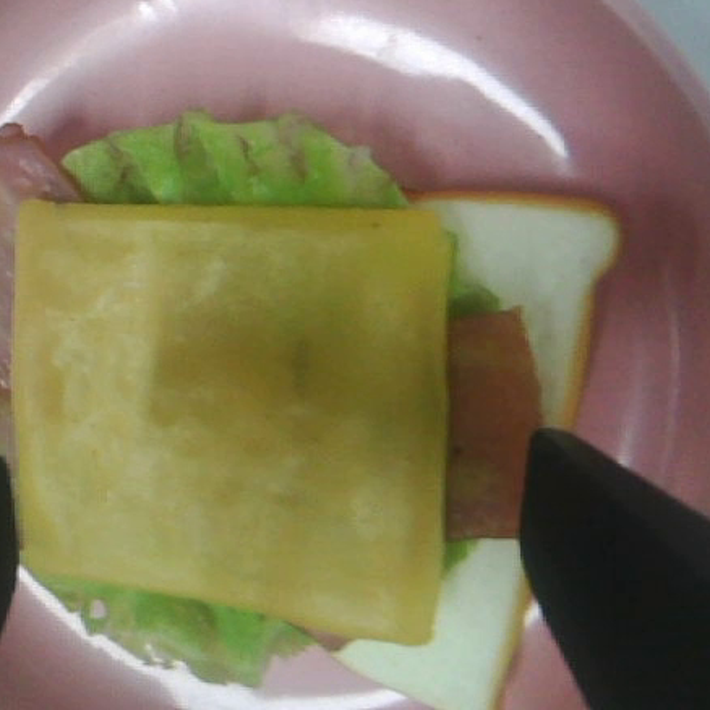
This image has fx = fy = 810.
Prompt: Facing the same way as the lens, would the plate at (x=482, y=57) be off to your left or right?
Response: right

Prompt: If the plate at (x=482, y=57) were pushed directly away from the centre of the photo, which way would it move in the image, left or right?
Response: right

